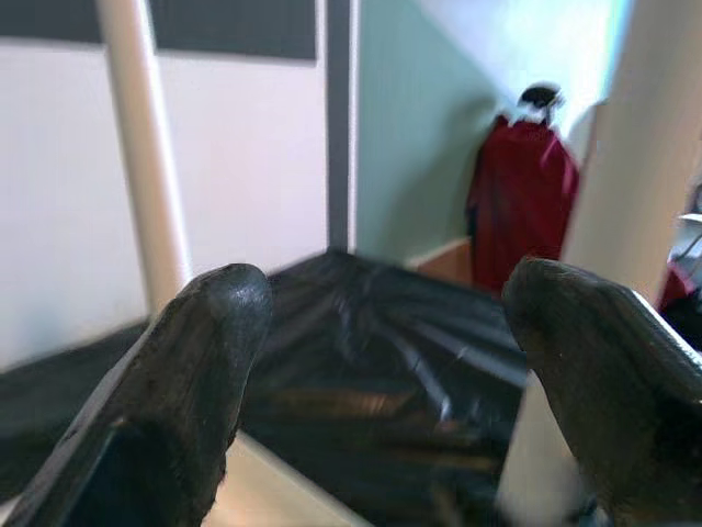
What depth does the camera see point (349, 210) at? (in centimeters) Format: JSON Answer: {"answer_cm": 97.2}
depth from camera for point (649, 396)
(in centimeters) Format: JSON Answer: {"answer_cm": 6.0}
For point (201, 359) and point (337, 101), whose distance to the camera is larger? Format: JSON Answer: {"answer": "point (337, 101)"}
